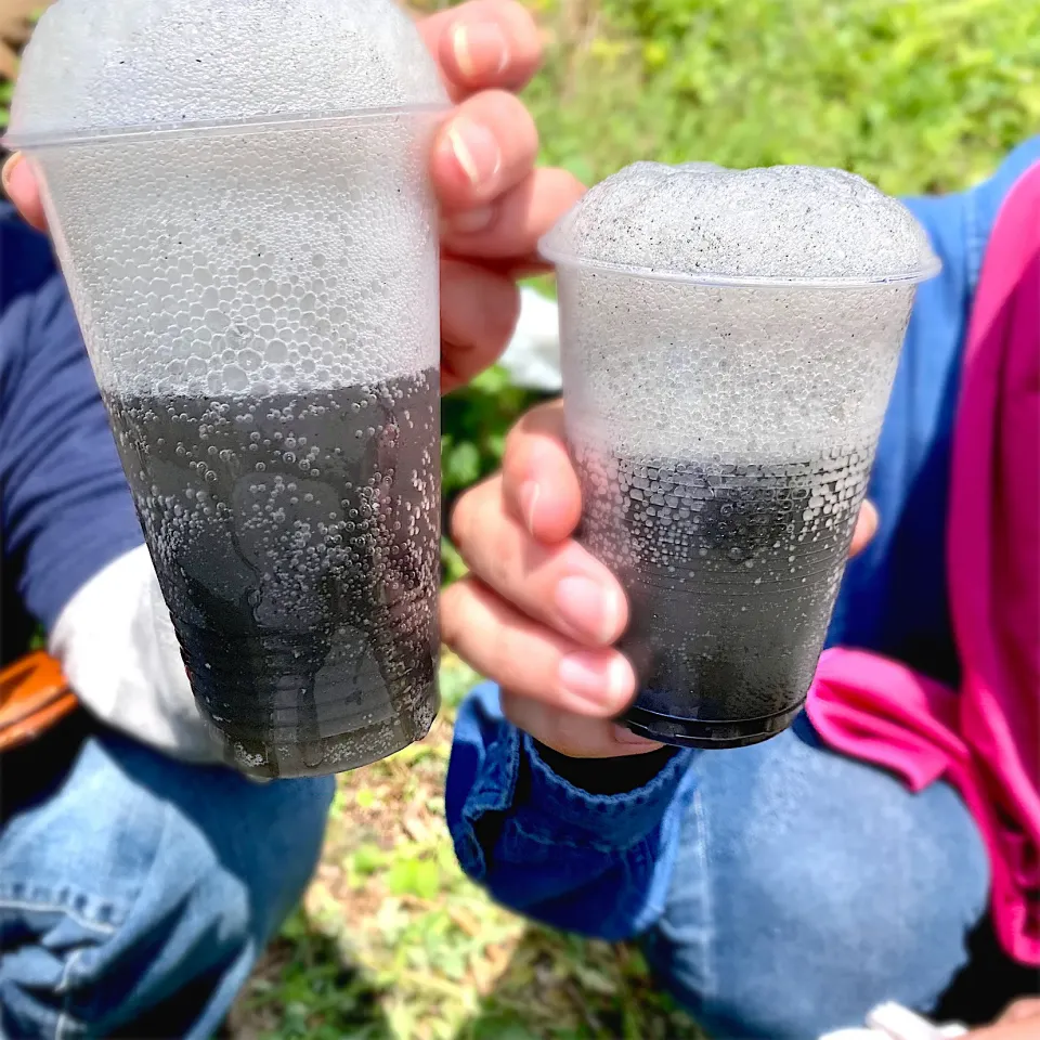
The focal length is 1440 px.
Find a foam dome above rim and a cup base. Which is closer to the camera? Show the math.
Foam dome above rim: at (744, 228), depth ≈ 26.4 cm
Cup base: at (334, 745), depth ≈ 29.8 cm
Compare the depths: 26.4 < 29.8
Closer: foam dome above rim
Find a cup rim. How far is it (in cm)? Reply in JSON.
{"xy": [740, 281], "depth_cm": 26.3}
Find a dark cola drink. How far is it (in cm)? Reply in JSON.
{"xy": [727, 418], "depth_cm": 27.4}
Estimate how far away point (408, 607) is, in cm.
29.8
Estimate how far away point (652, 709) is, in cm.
30.6
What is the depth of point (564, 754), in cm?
34.5
